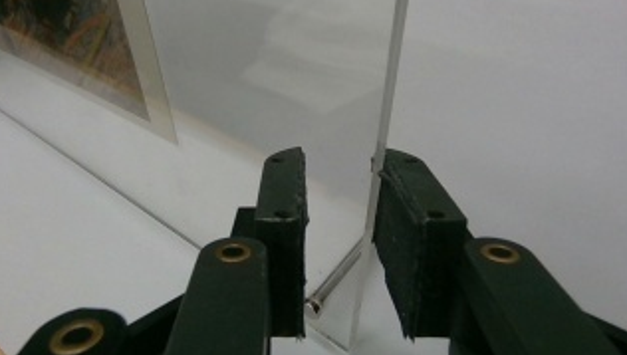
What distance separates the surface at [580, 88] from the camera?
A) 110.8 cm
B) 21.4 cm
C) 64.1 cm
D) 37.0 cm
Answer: B)
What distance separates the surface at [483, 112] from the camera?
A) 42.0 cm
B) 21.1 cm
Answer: B)
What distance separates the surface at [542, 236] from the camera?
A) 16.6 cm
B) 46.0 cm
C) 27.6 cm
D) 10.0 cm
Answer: A)
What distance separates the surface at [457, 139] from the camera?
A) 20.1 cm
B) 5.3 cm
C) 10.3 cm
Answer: A)
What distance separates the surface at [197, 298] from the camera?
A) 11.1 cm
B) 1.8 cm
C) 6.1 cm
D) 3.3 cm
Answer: C)
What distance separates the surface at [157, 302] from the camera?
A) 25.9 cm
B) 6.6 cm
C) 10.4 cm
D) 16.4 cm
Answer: D)
